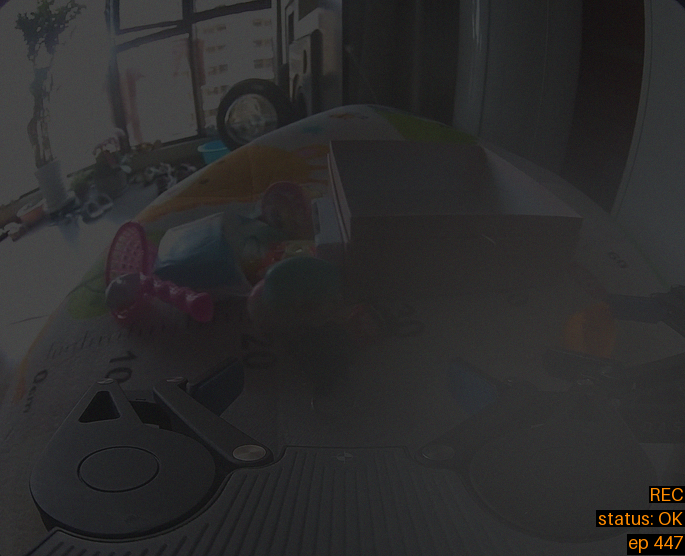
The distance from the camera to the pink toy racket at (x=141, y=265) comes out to 19 centimetres.
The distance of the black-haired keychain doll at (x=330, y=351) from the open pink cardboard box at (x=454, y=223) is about 11 centimetres.
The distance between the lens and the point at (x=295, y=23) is 140 centimetres.
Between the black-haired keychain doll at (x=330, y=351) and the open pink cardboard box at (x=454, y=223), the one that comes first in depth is the black-haired keychain doll.
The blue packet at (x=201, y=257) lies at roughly 20 centimetres from the camera.
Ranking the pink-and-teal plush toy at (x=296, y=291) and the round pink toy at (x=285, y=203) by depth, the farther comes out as the round pink toy.
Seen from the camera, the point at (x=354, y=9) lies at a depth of 65 centimetres.
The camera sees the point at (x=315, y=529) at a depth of 4 centimetres.
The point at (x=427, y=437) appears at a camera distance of 15 centimetres.
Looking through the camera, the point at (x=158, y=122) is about 205 centimetres away.
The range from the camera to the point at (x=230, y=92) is 149 centimetres.
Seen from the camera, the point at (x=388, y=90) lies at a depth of 81 centimetres.
